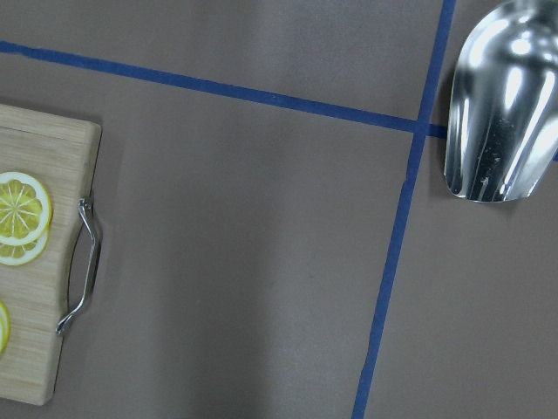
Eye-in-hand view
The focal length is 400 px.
* **distance from camera to the point at (299, 183):** 33.6 cm
* **sensor-to-point at (62, 96) distance:** 34.0 cm
* **the point at (477, 30) depth (from camera):** 29.8 cm
* **camera depth of the point at (488, 215):** 33.0 cm
* **Euclidean the point at (477, 30)–the point at (62, 96):** 33.5 cm
* **measured depth of the point at (484, 202):** 32.2 cm
* **the point at (210, 60) depth estimate:** 33.4 cm
